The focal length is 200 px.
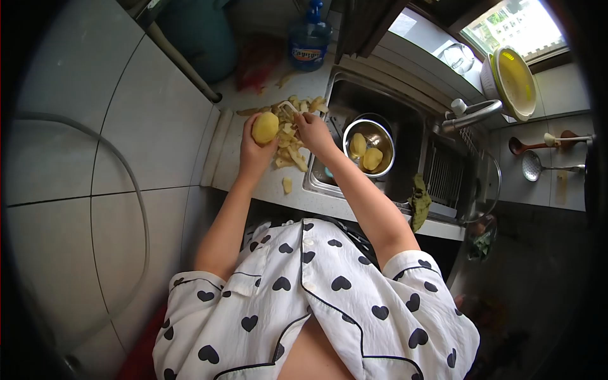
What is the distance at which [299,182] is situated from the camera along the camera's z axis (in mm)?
552

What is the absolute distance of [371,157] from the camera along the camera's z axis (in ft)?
2.256

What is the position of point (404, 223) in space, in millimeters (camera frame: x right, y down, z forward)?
(175, 65, 288)

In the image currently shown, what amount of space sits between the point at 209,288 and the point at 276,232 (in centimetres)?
16.9

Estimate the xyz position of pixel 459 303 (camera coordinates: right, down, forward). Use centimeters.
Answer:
(73.4, 54.4, 53.2)

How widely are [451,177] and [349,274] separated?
2.617 feet

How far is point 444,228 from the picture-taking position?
1.976 feet

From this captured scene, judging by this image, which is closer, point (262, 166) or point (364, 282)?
point (364, 282)

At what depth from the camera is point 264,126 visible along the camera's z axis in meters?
0.356

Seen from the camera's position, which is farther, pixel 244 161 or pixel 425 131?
pixel 425 131

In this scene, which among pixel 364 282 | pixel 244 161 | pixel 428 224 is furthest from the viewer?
pixel 428 224

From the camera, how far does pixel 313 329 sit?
0.564 ft

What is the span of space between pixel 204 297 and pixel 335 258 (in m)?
0.196

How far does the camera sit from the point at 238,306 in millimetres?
198

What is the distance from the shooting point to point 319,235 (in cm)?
32.9

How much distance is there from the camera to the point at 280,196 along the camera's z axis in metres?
0.550

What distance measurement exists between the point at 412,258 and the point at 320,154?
0.236 metres

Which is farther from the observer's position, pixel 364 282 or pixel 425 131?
pixel 425 131

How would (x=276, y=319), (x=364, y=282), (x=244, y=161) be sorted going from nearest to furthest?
(x=276, y=319), (x=364, y=282), (x=244, y=161)

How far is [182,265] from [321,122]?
1.652 ft

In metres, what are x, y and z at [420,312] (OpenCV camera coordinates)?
(0.136, 0.144, 0.152)

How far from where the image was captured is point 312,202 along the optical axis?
554 millimetres

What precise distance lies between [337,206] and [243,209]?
0.287m
